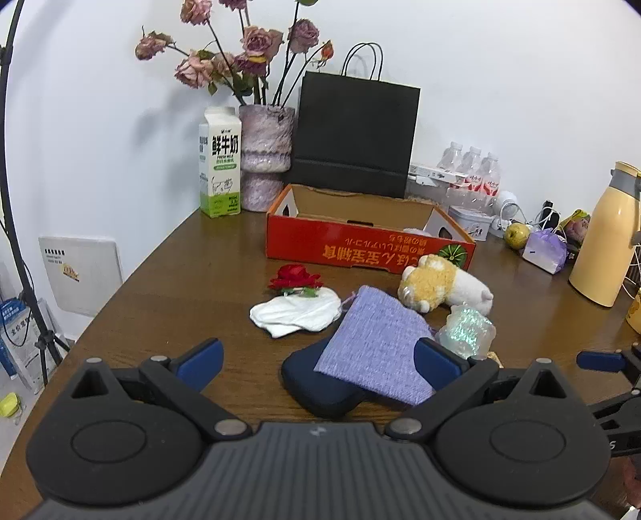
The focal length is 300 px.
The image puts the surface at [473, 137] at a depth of 68.1 cm.
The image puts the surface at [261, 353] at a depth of 27.8 cm.
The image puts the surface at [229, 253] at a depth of 46.4 cm.
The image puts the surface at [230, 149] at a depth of 55.9 cm.
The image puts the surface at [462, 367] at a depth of 9.7 cm.
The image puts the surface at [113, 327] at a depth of 27.1 cm.
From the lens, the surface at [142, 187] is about 72.4 cm away.
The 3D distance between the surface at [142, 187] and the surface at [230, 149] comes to 36.4 cm.
